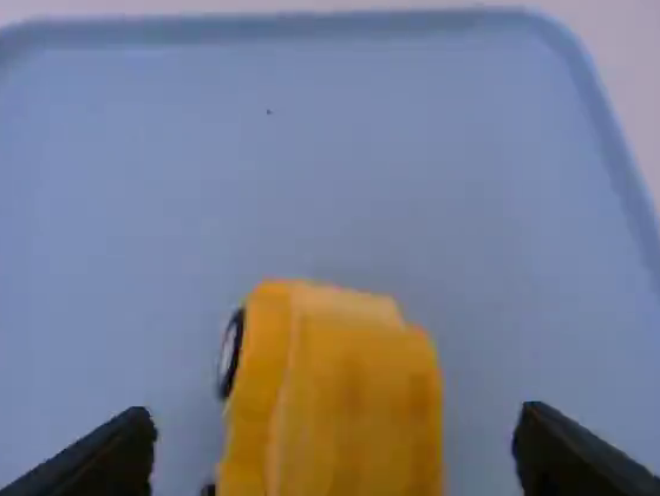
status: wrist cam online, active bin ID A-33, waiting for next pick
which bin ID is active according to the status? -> The active bin ID is A-33.
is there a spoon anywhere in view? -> No, no spoon visible.
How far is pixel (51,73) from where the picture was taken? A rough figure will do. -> 19 cm
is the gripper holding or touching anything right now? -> No, the jaws are open with a gap on both sides and nothing is gripped.
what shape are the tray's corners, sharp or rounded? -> Rounded.
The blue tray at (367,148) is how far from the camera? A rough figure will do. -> 20 cm
